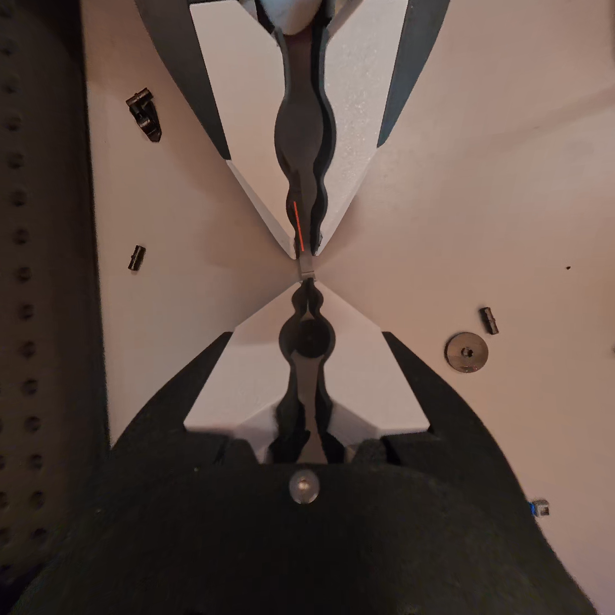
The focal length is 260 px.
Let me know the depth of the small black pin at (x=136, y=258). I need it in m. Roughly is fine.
Estimated at 0.16 metres.
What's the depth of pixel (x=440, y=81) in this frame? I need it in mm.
Depth: 155 millimetres.
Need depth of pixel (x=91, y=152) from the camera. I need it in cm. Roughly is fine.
I'd say 17 centimetres.
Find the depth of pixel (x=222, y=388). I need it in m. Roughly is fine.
I'd say 0.07 metres.
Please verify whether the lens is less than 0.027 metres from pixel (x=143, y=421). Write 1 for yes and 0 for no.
0
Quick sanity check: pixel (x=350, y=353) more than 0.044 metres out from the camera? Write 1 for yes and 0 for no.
1
